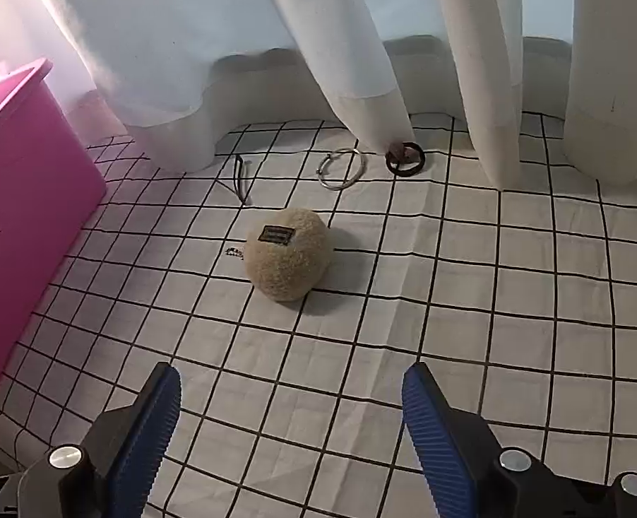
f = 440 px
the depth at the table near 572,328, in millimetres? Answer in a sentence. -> Looking through the camera, the table near 572,328 is about 264 millimetres away.
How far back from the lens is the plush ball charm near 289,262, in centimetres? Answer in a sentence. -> Measured from the camera, the plush ball charm near 289,262 is 31.2 centimetres away.
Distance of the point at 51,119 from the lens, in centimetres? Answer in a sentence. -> The camera is separated from the point at 51,119 by 38.1 centimetres.
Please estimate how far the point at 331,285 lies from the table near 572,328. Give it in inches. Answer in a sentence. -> Taking depth into account, the point at 331,285 and the table near 572,328 are 7.3 inches apart.
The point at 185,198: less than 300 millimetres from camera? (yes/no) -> no
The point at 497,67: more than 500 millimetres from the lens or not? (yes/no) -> no
